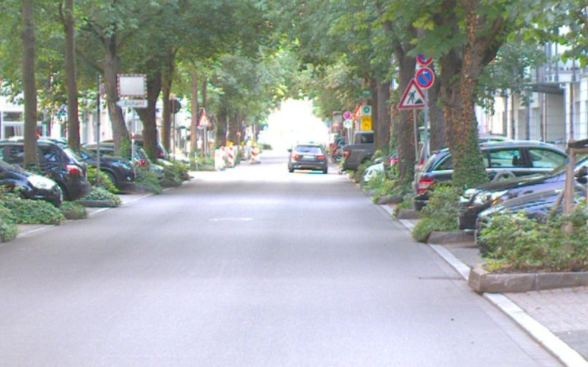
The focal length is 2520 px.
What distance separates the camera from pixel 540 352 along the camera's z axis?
1866cm

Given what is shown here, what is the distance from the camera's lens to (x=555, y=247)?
25.6 m

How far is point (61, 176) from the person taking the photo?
49.7 metres

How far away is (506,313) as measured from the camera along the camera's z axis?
22653 mm

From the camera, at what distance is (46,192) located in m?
49.3

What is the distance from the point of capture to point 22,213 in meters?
40.2

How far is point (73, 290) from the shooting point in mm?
26341

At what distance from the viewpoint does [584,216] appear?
83.3 feet

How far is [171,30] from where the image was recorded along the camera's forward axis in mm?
77756
